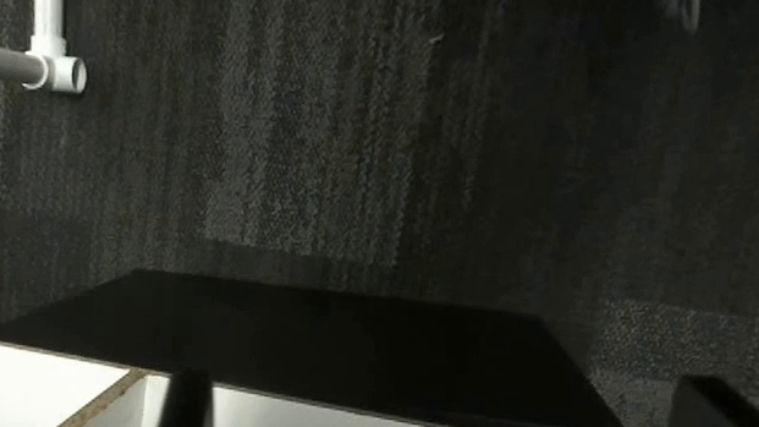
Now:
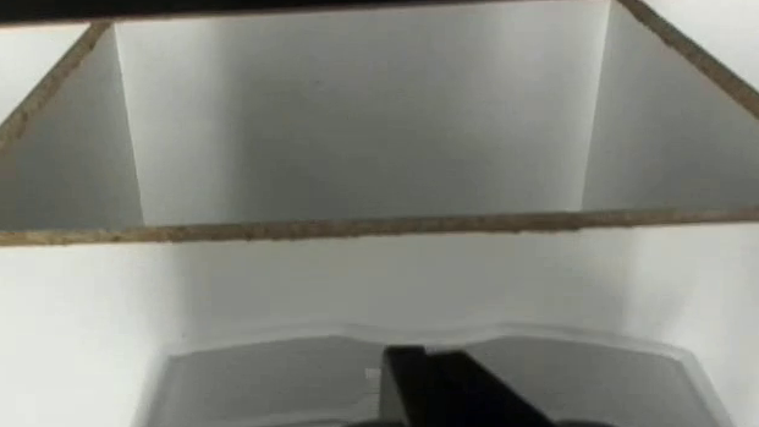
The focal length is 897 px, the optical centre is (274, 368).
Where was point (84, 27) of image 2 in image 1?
[122, 373]
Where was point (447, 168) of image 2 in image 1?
out of view
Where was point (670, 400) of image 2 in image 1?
out of view
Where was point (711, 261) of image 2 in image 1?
out of view
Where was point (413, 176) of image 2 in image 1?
out of view
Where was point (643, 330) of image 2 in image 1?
out of view
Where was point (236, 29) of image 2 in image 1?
[246, 405]
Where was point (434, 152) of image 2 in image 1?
out of view
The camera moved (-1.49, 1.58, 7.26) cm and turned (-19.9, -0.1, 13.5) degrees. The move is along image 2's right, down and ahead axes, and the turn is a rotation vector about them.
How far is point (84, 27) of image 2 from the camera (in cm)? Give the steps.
Match in image 1: (122, 373)
Lens distortion: small
Without the rotation = (122, 373) rotated by (19.9, 0.1, -13.5) degrees = (83, 91)
Disparity in y = 91 - 27 = 64 px
Pixels from centre = 91 - 368 = -277 px
Depth = (focal length · move down - pixels from centre · move ahead) / disparity = (897 · 1.58 - (-277) · 7.26) / 64 = (1417.26 - (-2011.02)) / 64 = 3428.28 / 64 = 53.6 cm
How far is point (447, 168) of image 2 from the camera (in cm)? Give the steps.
Match in image 1: out of view, so can't triangulate
Depth by eye ≈ 57.2 cm
